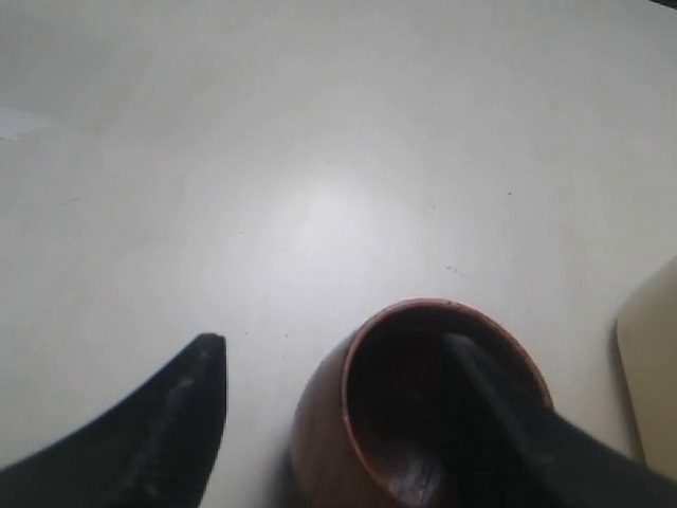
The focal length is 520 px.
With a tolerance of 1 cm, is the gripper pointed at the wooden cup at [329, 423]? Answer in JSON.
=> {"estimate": false}
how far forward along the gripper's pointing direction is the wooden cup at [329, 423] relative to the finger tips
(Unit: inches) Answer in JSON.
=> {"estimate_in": 0.8}
